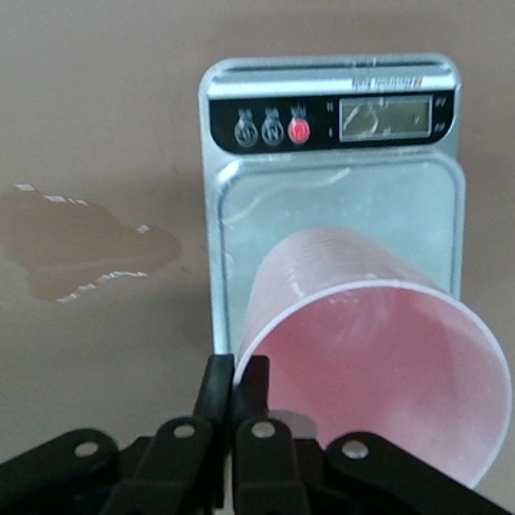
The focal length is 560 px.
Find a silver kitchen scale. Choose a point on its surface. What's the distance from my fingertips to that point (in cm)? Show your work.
Where the fingertips would meet: pixel (237, 390), depth ≈ 16.4 cm
Silver kitchen scale: pixel (342, 139), depth ≈ 30.5 cm
Forward = object depth - fingertip depth = 30.5 - 16.4 = 14.1 cm
Right of the fingertips ≈ 4.9 cm
Down from the fingertips ≈ -8.5 cm
Total distance = √(forward² + right² + down²) = √(14.1² + 4.9² + (-8.5)²) = 17.2 cm
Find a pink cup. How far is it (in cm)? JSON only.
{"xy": [374, 352], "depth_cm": 22.5}
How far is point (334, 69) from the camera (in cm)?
29.8
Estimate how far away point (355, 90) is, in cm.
30.0
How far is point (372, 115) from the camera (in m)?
0.304
